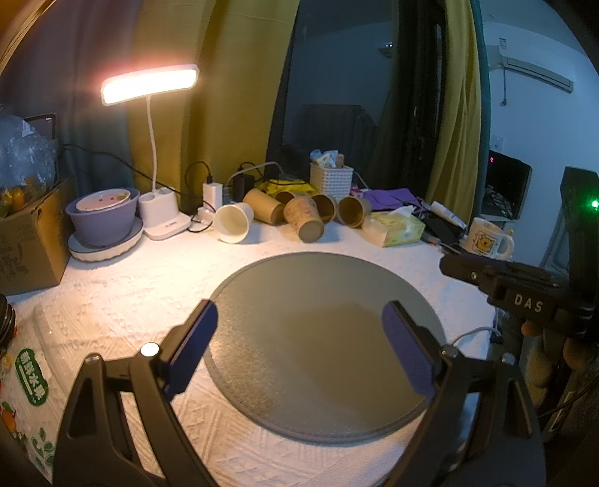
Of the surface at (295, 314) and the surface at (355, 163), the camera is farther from the surface at (355, 163).
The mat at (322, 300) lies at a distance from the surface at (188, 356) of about 0.240 meters.
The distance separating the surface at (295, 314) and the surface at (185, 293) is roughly 0.153 meters.
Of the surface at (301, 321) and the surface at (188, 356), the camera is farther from the surface at (301, 321).
